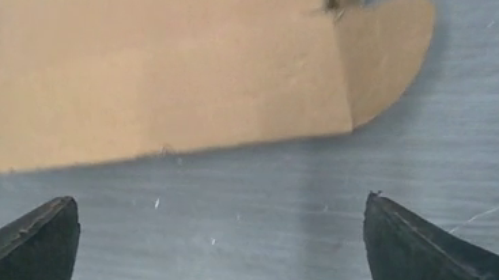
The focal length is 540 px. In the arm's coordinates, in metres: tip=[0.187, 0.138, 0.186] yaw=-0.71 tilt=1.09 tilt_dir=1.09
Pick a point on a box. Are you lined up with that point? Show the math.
Box: pixel (150, 14)
Going straight down, the gripper lands at: (343, 220)
Offset right in the image ≈ -0.089 m
Offset up in the image ≈ 0.115 m
Image right, in the arm's axes = (cos(yaw), sin(yaw)) = (cos(-0.71), sin(-0.71)) = (0.758, -0.652)
Image up, in the arm's axes = (-sin(yaw), cos(yaw)) = (0.652, 0.758)
Move = offset right × image right + offset up × image up = -0.089 × (0.758, -0.652) + 0.115 × (0.652, 0.758) = (0.008, 0.145) m
New position = tip + move = (0.187, 0.138) + (0.008, 0.145) = (0.195, 0.283) m
Length of the move = √(0.008² + 0.145²) = 0.145 m
Lined up (within 0.02 m)? 0.145 ≥ 0.02, so no
